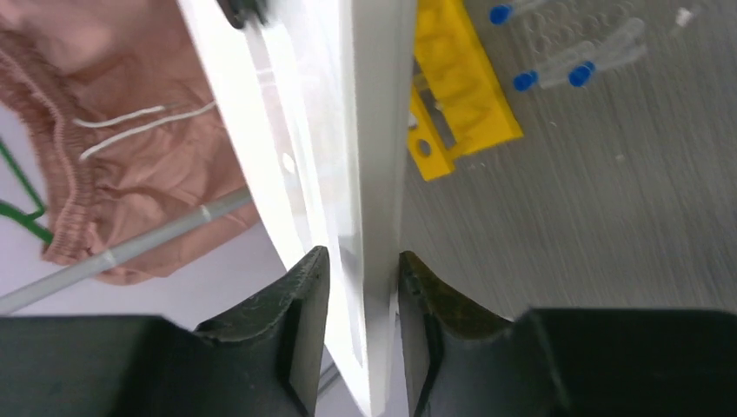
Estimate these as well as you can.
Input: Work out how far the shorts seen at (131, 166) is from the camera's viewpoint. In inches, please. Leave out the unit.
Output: 18.1
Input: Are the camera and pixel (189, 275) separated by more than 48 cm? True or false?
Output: true
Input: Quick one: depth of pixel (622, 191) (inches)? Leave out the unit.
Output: 14.5
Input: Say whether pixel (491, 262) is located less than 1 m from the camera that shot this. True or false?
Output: true
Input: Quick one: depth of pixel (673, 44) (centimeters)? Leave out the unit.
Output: 29.1
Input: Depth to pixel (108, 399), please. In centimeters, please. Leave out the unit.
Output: 3.1
